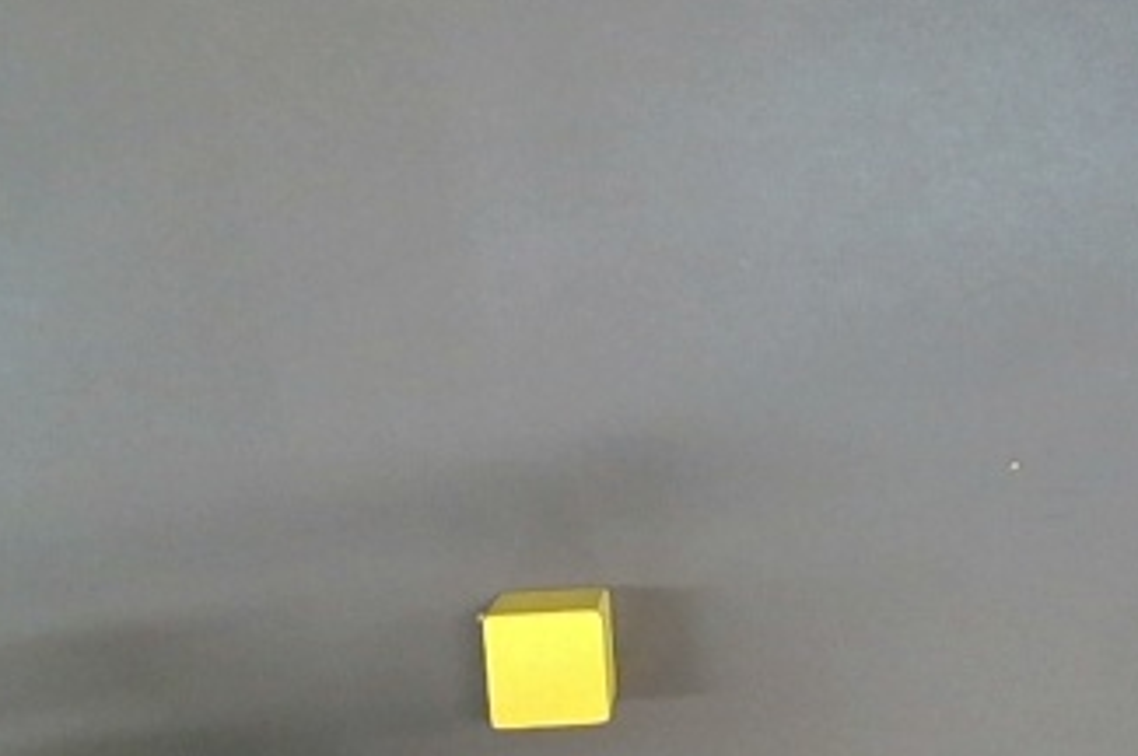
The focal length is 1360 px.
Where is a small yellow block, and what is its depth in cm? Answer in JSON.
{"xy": [547, 638], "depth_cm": 56.0}
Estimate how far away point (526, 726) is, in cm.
56.6
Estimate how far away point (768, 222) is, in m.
0.580
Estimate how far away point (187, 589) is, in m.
0.610
